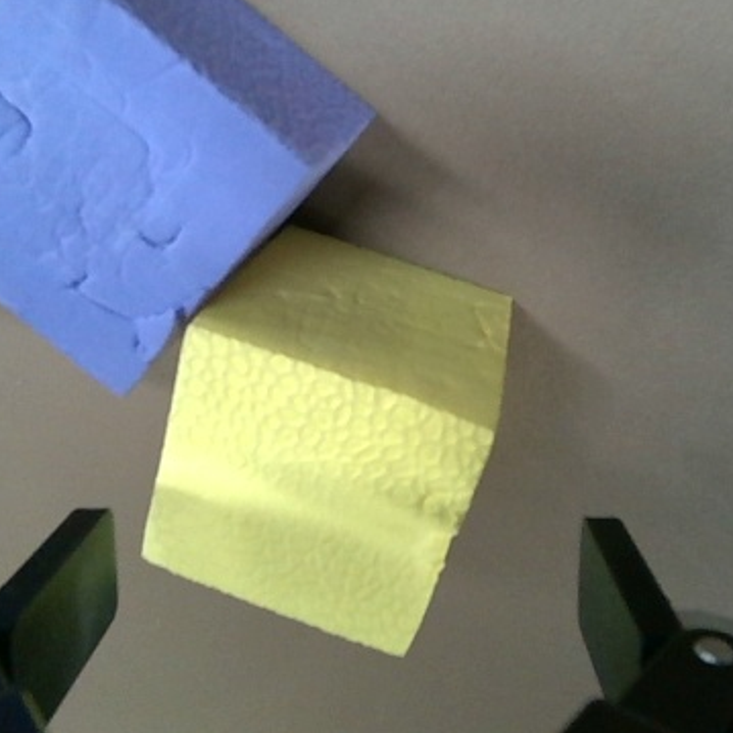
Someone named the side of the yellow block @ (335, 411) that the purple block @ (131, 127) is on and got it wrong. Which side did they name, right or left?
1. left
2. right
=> 2.
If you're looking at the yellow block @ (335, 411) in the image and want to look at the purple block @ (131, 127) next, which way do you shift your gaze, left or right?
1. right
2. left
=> 2.
